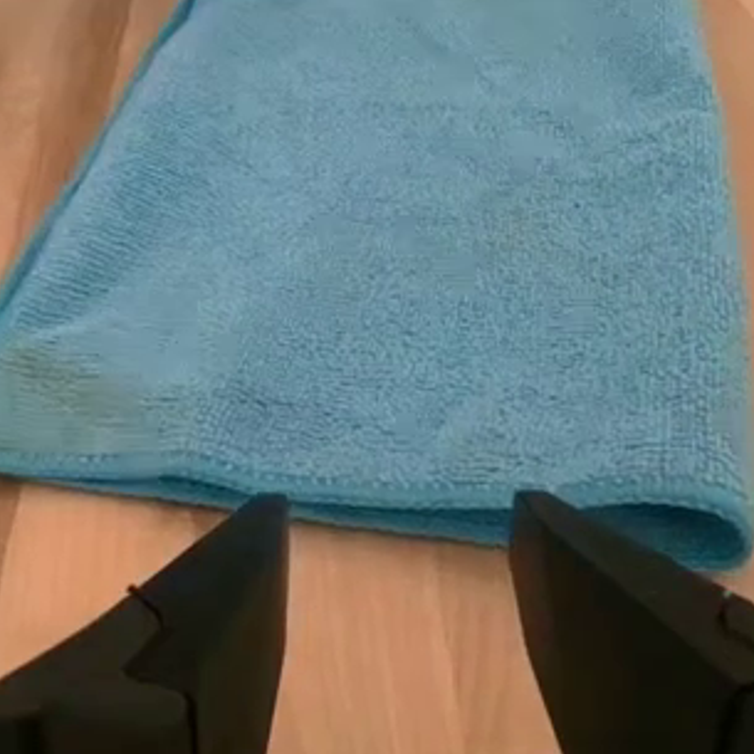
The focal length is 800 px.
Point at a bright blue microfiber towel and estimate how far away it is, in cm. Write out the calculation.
Location: (369, 300)
Edge pixels: (70, 183), (738, 258)
Apparent size = sqrt((738 - 70)^2 + (258 - 183)^2) = 672 px
Real size ≈ 18.8 cm
Distance = focal length * real size / apparent size = 800 * 18.8 / 672 = 22.4 cm
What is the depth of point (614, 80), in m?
0.25
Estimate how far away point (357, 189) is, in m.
0.23
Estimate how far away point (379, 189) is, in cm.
23.3
